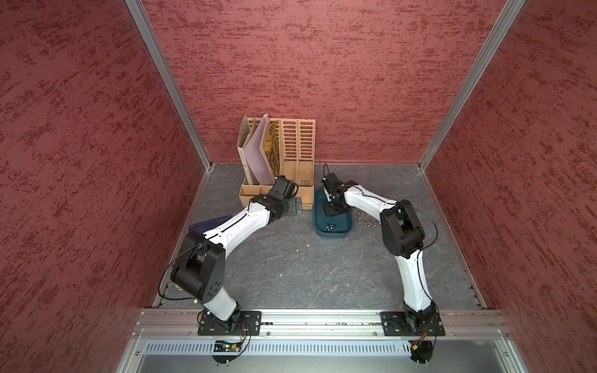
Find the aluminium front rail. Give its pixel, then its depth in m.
(275, 323), 0.777 m
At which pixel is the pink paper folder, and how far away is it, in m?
(261, 168), 1.024 m
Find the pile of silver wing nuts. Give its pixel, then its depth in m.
(328, 227), 0.979 m
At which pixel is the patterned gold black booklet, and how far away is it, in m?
(272, 145), 1.033 m
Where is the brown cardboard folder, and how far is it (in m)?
(246, 129), 0.985 m
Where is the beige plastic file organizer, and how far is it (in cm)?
(289, 145), 117.8 cm
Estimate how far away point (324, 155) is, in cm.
123.6
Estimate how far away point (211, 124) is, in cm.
108.0
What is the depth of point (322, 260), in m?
0.899
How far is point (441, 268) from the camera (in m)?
0.886
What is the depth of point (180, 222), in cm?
101.5
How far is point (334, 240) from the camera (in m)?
0.953
